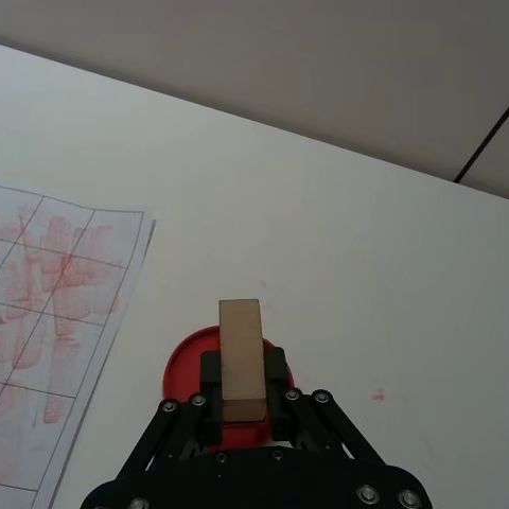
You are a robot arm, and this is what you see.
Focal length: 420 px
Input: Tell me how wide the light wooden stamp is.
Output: 0.7 inches
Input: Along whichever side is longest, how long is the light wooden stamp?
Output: I'd say 2.0 inches.
